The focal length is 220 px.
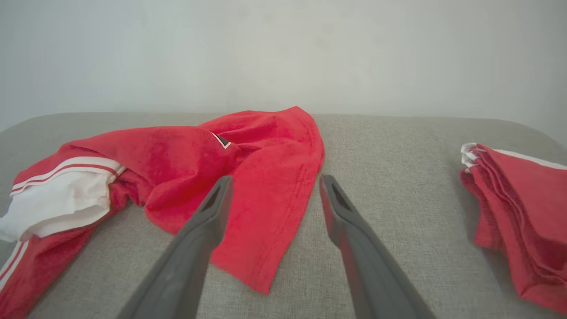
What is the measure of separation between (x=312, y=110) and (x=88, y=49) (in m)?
0.564

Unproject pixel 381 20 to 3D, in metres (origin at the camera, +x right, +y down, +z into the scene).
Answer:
(0.180, -0.285, 0.388)

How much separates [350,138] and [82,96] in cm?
75.3

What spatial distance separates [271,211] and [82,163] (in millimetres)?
202

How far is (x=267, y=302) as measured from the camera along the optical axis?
162 millimetres

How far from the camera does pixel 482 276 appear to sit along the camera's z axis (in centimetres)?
16.6

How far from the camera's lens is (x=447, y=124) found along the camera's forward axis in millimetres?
334

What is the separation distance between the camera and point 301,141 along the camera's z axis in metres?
0.275

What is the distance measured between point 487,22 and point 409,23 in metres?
0.138

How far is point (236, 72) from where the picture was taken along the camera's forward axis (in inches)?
19.32

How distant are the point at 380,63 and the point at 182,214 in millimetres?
461

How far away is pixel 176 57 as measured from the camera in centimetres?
48.4

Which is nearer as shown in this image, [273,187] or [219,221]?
[219,221]

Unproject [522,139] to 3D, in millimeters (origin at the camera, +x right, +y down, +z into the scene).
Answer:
(366, -53, 309)

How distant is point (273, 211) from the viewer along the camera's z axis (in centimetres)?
20.9

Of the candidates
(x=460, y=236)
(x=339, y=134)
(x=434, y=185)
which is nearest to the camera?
(x=460, y=236)

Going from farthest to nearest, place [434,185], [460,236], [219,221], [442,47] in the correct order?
[442,47]
[434,185]
[460,236]
[219,221]

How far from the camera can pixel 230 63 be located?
0.479 meters

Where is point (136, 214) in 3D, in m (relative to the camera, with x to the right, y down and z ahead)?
(-0.156, 0.042, 0.222)

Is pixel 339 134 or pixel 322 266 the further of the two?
pixel 339 134

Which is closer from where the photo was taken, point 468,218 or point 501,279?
point 501,279

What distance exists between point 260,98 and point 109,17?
0.364m

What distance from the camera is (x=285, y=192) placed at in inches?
8.78
